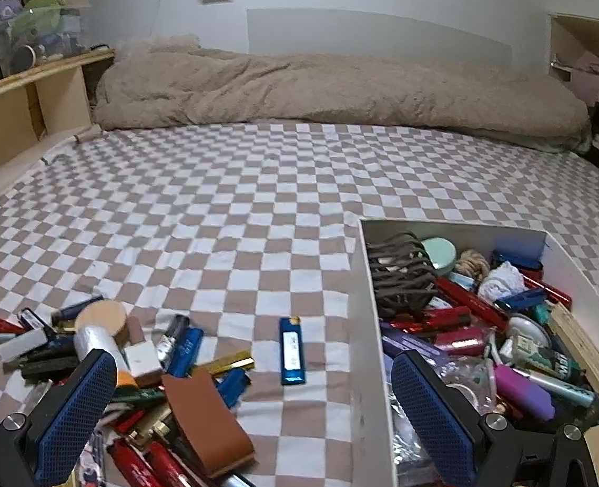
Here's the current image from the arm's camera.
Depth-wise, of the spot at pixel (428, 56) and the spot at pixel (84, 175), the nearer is the spot at pixel (84, 175).
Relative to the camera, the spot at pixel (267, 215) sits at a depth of 21 inches.
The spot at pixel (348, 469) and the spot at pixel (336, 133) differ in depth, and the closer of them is the spot at pixel (348, 469).
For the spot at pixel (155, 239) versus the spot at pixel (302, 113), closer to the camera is the spot at pixel (155, 239).
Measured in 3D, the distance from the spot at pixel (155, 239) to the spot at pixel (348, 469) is 17 inches.
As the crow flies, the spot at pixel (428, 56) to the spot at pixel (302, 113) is 25 inches.
